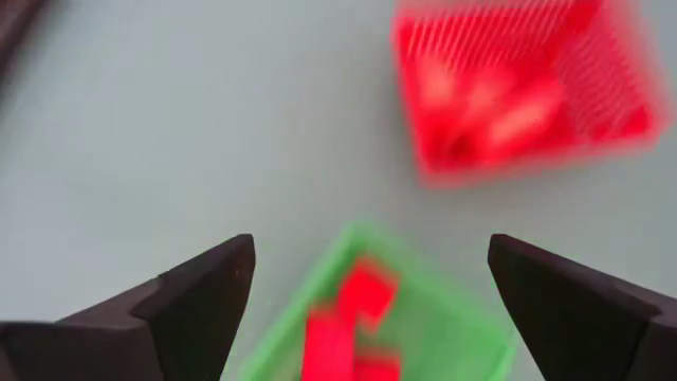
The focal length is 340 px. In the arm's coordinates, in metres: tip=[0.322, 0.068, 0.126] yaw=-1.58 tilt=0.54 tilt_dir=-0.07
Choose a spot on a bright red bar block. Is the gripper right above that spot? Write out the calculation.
Bright red bar block: at (367, 291)
Where the gripper would land: (350, 256)
Gap right in the picture ≈ 0.009 m
Gap up in the picture ≈ -0.021 m
Picture right, in the arm's axes = (cos(yaw), sin(yaw)) = (cos(-1.58), sin(-1.58)) = (-0.009, -1.000)
Picture up, in the arm's axes = (-sin(yaw), cos(yaw)) = (1.000, -0.009)
Move = gap right * picture right + gap up * picture up = 0.009 * (-0.009, -1.000) + (-0.021) * (1.000, -0.009) = (-0.021, -0.009) m
New position = tip + move = (0.322, 0.068) + (-0.021, -0.009) = (0.301, 0.059) m
Length of the move = sqrt((-0.021)^2 + (-0.009)^2) = 0.023 m
Lined up (within 0.02 m)? 0.023 >= 0.02, so no
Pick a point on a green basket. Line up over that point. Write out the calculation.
Green basket: at (455, 344)
Where the gripper would land: (350, 256)
Gap right in the picture ≈ 0.072 m
Gap up in the picture ≈ -0.058 m
Picture right, in the arm's axes = (cos(yaw), sin(yaw)) = (cos(-1.58), sin(-1.58)) = (-0.009, -1.000)
Picture up, in the arm's axes = (-sin(yaw), cos(yaw)) = (1.000, -0.009)
Move = gap right * picture right + gap up * picture up = 0.072 * (-0.009, -1.000) + (-0.058) * (1.000, -0.009) = (-0.059, -0.071) m
New position = tip + move = (0.322, 0.068) + (-0.059, -0.071) = (0.263, -0.003) m
Length of the move = sqrt((-0.059)^2 + (-0.071)^2) = 0.092 m
Lined up before the move (within 0.02 m)? 0.092 >= 0.02, so no
